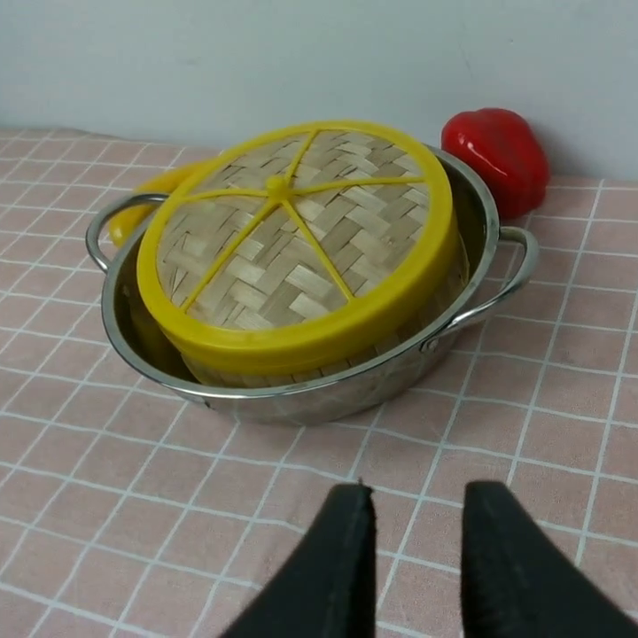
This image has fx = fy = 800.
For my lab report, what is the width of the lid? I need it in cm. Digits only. 21.2
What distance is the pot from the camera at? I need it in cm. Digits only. 48.3
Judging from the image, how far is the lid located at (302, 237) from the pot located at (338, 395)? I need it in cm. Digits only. 10.6
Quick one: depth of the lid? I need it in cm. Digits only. 51.4
